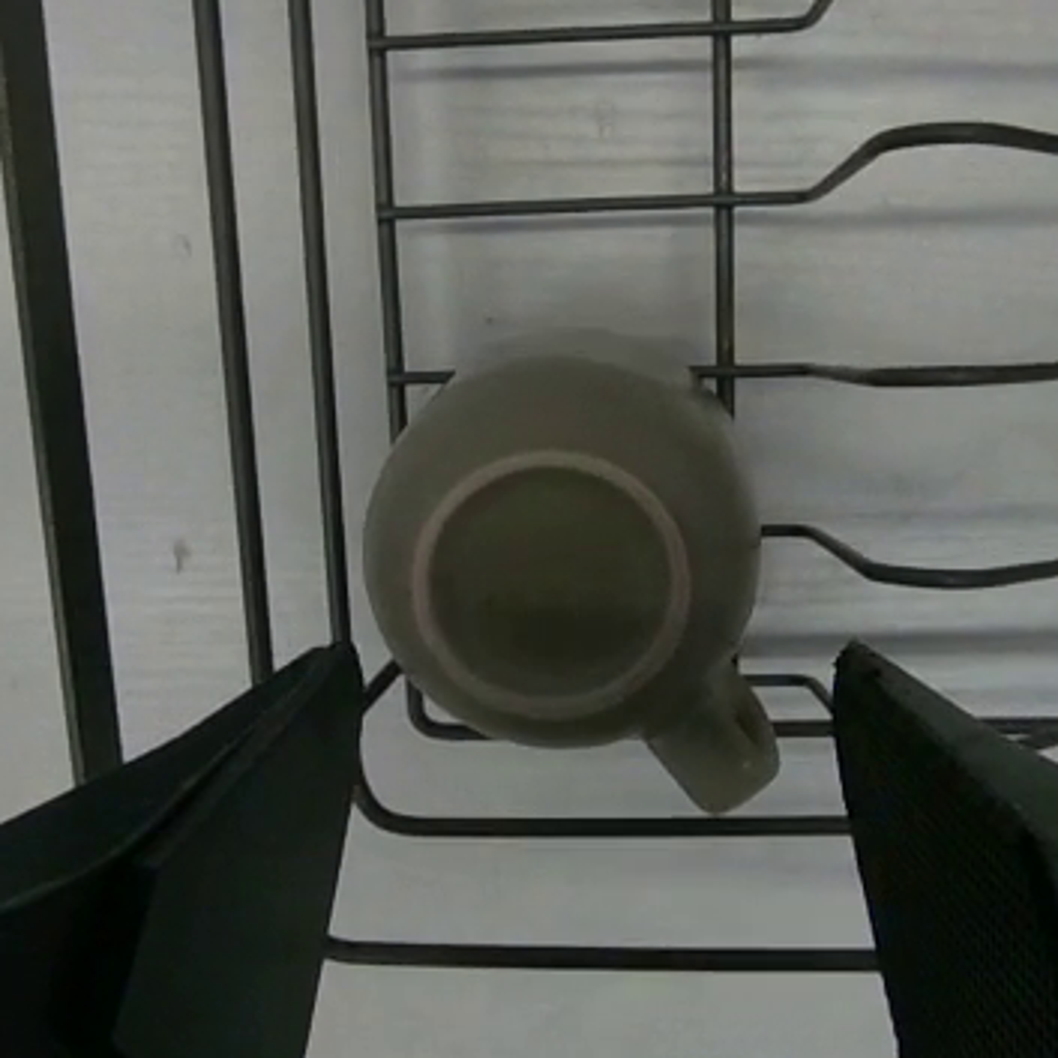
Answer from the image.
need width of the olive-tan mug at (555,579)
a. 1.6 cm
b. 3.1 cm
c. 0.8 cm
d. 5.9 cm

d

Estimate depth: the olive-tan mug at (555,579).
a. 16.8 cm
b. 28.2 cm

a

